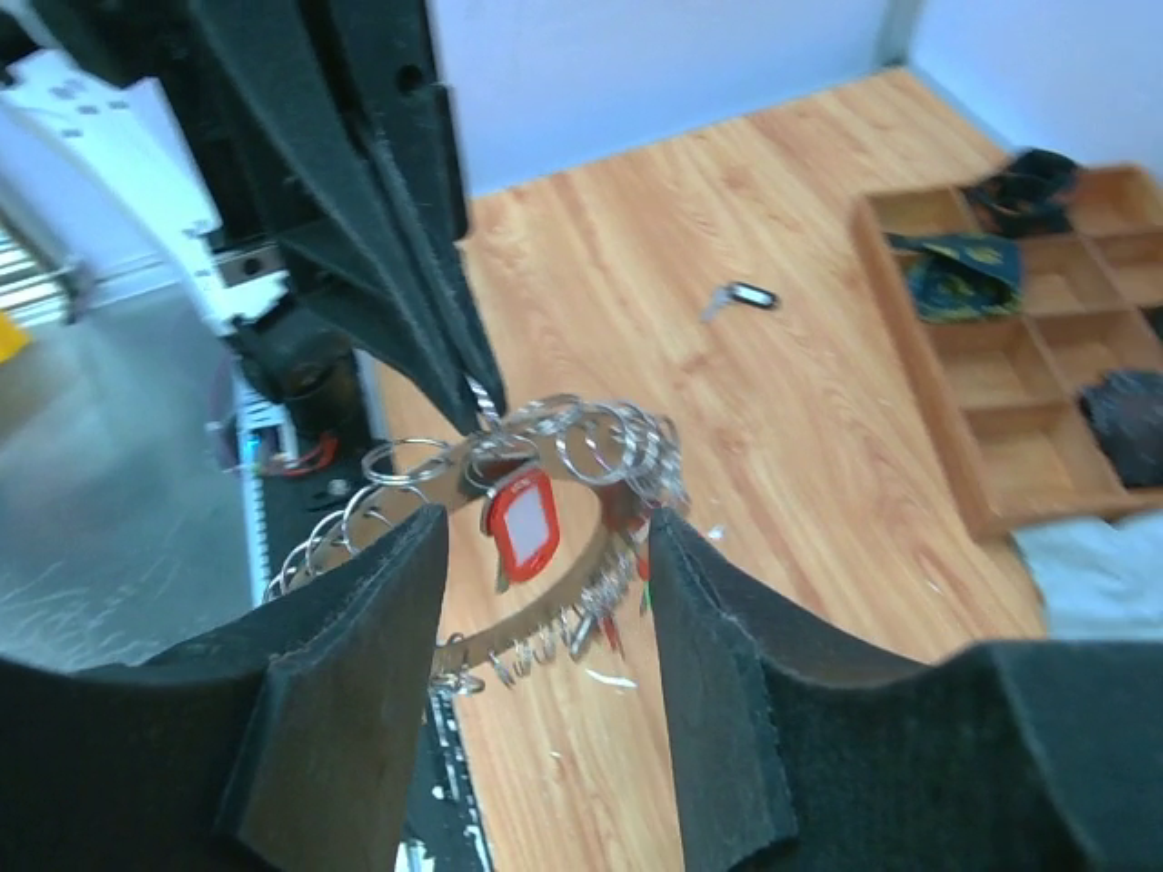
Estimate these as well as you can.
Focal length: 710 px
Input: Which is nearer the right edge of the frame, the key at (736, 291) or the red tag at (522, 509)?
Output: The key
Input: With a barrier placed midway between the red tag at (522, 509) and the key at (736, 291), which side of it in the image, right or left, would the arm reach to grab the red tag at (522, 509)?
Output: Left
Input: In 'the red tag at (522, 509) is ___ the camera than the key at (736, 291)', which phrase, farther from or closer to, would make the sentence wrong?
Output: Farther from
